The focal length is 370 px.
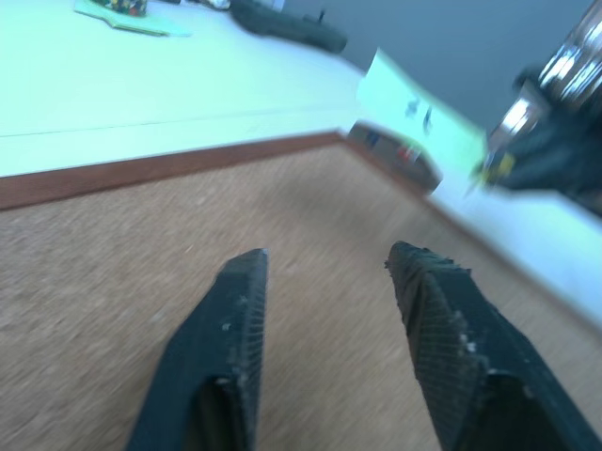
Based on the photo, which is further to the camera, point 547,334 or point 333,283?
point 547,334

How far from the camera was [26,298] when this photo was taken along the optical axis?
11.9 centimetres

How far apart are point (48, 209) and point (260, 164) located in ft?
0.449

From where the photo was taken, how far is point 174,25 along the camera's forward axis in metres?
0.466

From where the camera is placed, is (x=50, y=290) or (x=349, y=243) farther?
(x=349, y=243)

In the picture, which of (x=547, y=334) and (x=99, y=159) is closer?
(x=99, y=159)

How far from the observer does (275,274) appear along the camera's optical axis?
0.593 ft

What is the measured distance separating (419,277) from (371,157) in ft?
0.998

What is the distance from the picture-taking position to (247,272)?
81 mm

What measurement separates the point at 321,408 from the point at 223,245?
86mm

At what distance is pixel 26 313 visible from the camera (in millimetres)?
116

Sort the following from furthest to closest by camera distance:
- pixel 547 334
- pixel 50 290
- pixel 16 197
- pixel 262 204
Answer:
1. pixel 547 334
2. pixel 262 204
3. pixel 16 197
4. pixel 50 290

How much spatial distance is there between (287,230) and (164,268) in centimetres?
7.9

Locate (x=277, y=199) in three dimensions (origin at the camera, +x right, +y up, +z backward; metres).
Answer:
(-0.015, 0.018, -0.234)

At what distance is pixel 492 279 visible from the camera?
28.2 centimetres

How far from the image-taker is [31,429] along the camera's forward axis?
95 mm

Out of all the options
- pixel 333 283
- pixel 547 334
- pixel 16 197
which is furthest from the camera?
pixel 547 334

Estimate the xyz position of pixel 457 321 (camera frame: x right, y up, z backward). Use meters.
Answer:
(0.028, -0.017, -0.066)

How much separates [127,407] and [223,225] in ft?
0.330

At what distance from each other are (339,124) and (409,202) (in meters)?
0.165

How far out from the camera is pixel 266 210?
219mm

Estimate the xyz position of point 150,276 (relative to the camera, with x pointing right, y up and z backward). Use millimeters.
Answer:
(-60, -19, -147)

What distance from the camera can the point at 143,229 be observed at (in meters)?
0.164
